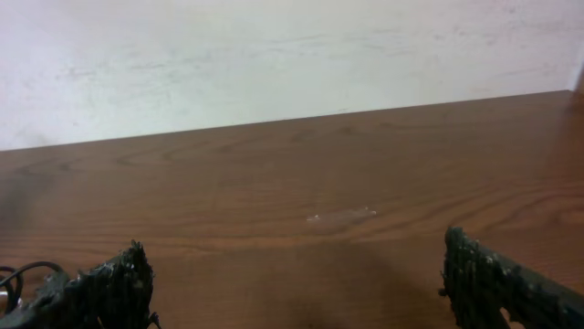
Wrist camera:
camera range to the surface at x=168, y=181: 462 mm
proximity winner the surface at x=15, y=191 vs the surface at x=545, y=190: The surface at x=545, y=190
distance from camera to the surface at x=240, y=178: 447 mm
